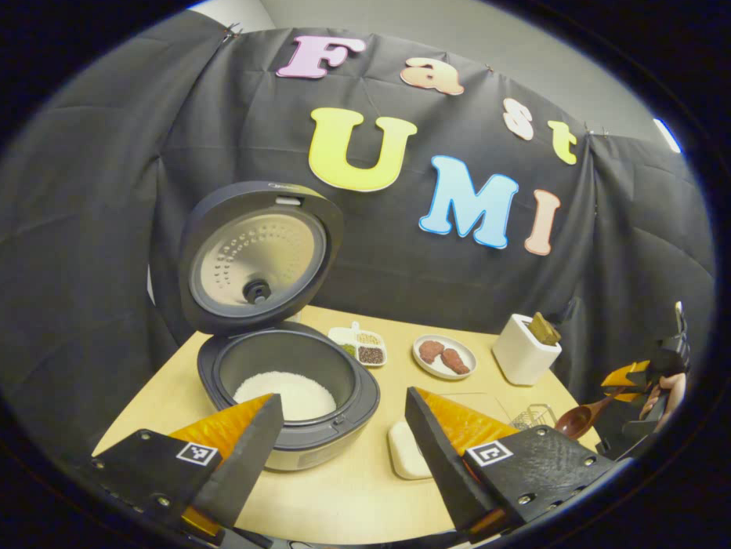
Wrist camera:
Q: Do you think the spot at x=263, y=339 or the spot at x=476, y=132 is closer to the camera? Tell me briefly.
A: Closer: the spot at x=263, y=339
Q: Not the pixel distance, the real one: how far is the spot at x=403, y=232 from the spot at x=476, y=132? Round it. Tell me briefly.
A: Approximately 22 inches.
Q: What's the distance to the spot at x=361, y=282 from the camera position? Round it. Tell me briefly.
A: It's roughly 35 inches from the lens.
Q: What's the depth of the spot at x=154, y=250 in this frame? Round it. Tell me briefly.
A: Estimated at 29 inches.
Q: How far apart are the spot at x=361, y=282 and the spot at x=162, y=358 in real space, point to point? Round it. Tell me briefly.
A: That's roughly 39 inches.
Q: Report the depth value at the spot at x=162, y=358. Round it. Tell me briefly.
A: 31 inches.
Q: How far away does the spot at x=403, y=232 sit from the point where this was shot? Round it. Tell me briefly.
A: 34 inches from the camera.
